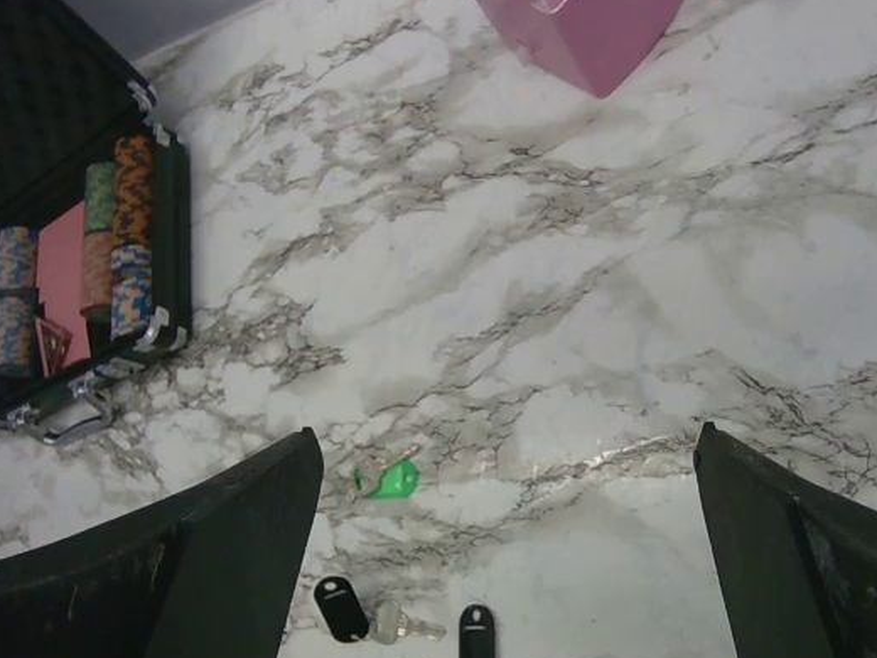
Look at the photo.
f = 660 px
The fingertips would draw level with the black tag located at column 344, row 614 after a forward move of 0.05 m.
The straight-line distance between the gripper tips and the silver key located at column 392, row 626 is 0.28 m.
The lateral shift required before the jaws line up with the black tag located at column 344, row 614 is 0.10 m to the left.
